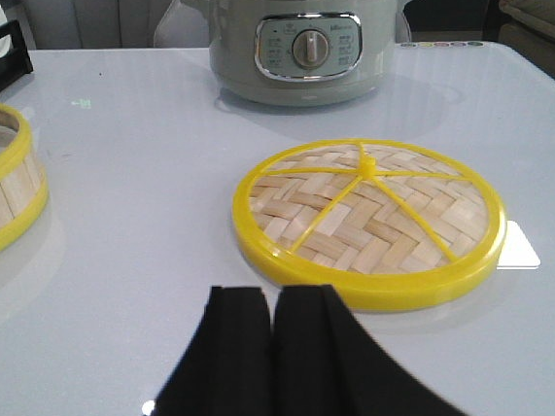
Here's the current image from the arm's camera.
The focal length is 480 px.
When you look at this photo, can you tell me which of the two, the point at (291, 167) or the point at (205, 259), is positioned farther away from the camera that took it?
the point at (291, 167)

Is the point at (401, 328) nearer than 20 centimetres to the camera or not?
nope

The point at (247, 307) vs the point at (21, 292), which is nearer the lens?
the point at (247, 307)

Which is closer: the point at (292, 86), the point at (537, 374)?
the point at (537, 374)

